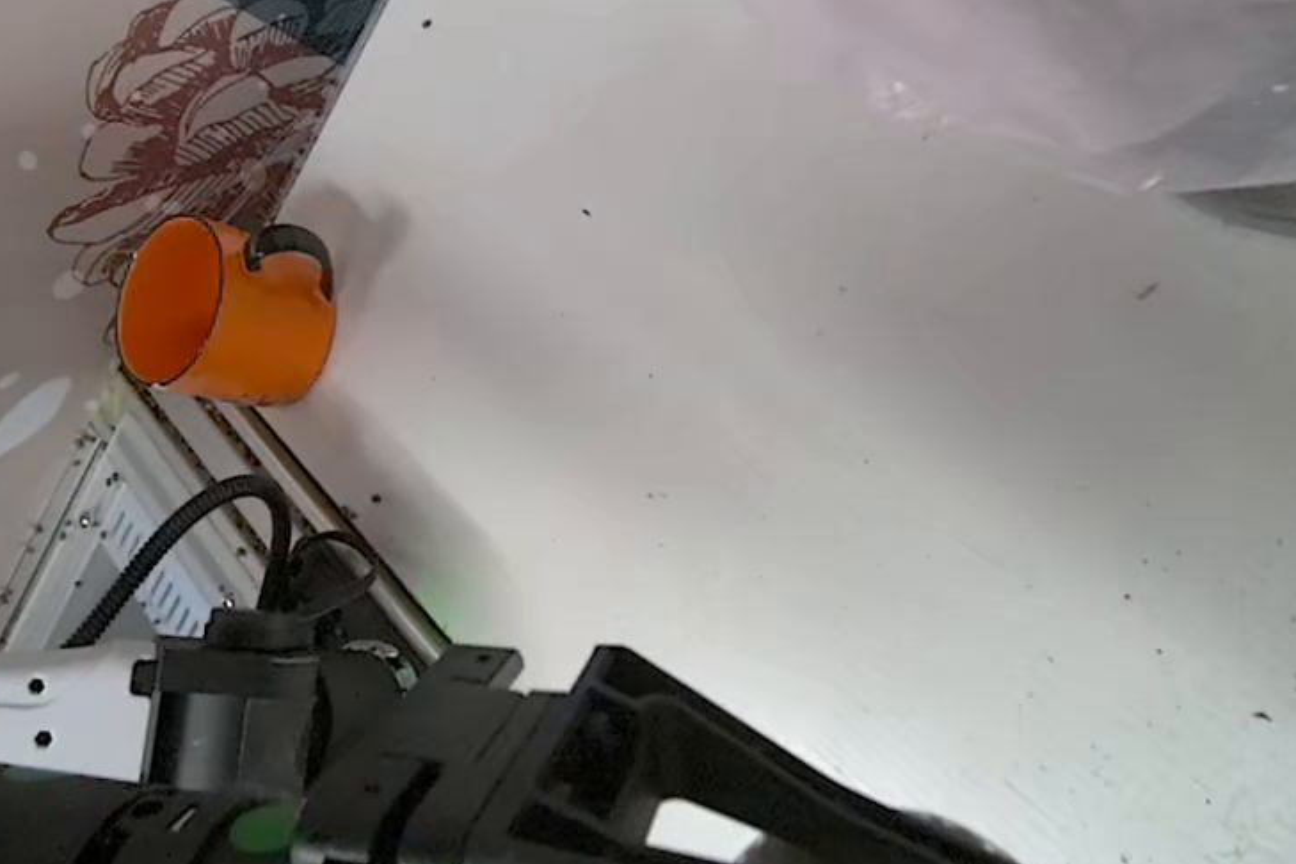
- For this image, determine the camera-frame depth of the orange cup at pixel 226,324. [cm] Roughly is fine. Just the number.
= 60
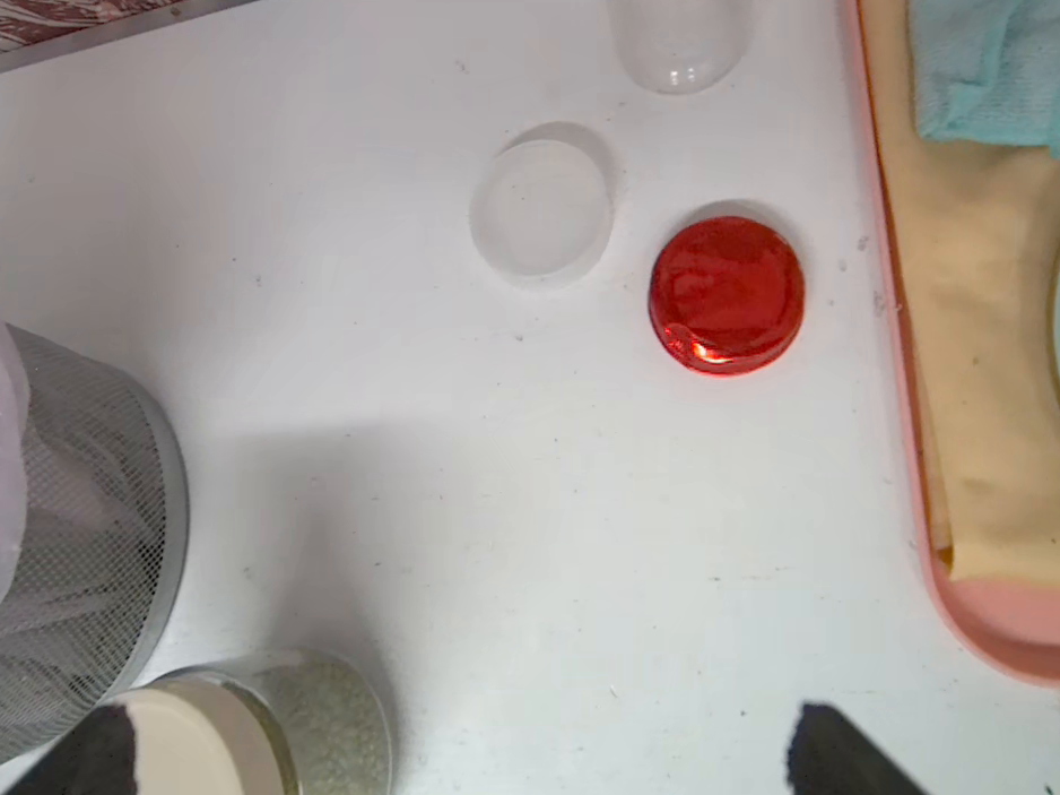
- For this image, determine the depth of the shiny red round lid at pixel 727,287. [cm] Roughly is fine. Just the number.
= 32
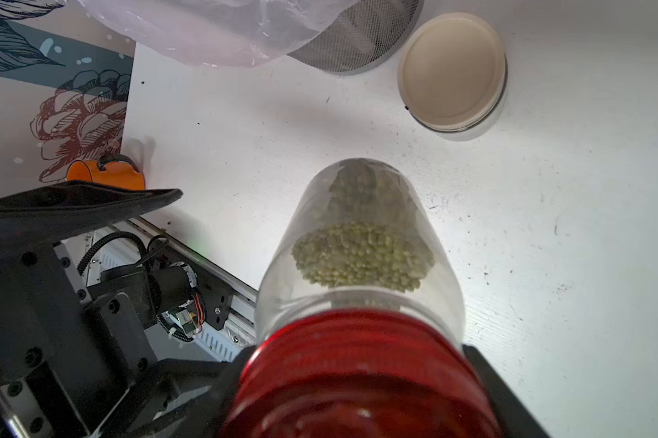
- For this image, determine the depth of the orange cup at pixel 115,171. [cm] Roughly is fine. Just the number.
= 52
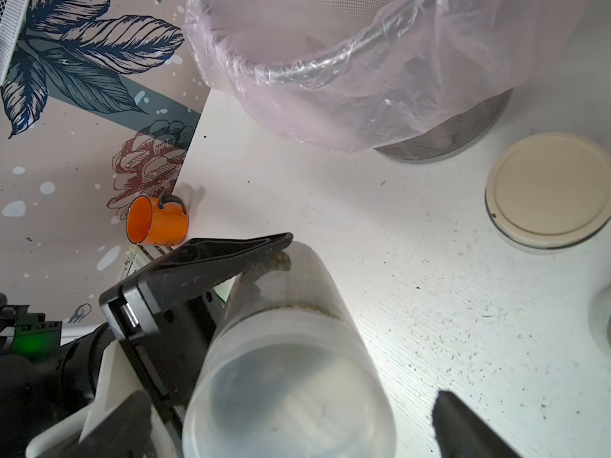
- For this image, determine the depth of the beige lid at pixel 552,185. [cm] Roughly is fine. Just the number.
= 24
